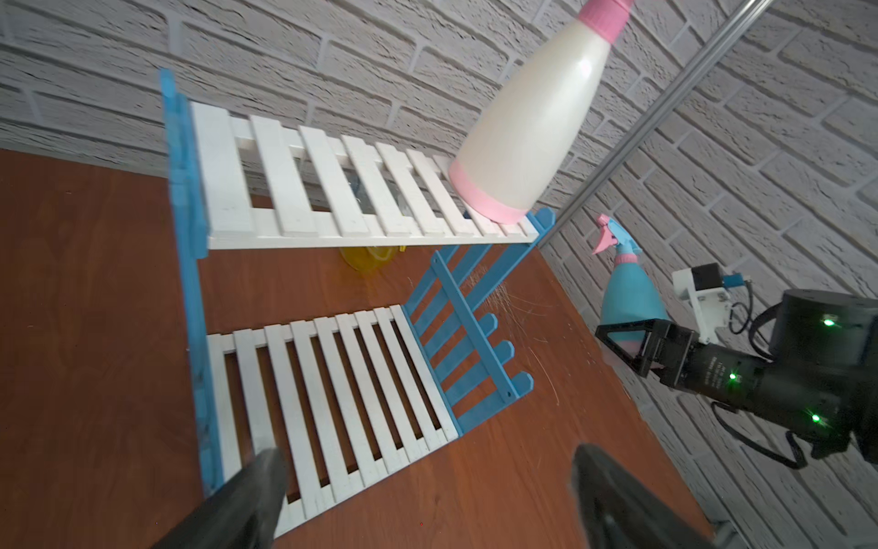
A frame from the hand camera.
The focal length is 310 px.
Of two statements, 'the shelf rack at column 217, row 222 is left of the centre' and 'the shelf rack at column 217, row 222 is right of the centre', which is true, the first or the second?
The first.

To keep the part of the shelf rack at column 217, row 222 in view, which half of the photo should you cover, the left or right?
Right.

